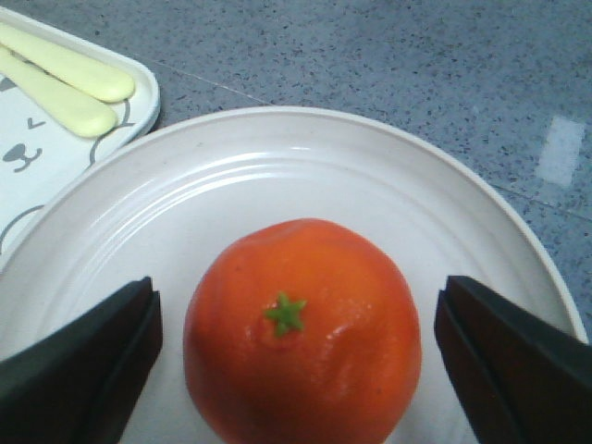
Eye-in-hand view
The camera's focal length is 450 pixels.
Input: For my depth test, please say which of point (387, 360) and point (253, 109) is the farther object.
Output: point (253, 109)
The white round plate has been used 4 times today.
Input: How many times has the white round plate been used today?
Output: The white round plate has been used 4 times today.
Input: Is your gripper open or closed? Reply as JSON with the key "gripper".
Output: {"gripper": "open"}
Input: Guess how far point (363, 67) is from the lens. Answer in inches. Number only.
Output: 9.9
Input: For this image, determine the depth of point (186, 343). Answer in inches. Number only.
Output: 4.9
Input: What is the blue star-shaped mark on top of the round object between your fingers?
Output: The star-shaped mark is green, not blue, and looks like a small stem or calyx.
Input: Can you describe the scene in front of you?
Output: A round red-orange fruit or vegetable, possibly a toy, with a small green star-shaped mark sits on a white round plate between two dark gripper fingers. The plate is on a speckled blue-grey surface. At the upper left is a white item with a cartoon animal face, with pale yellow handle-like objects on it.
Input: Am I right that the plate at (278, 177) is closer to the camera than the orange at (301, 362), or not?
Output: no
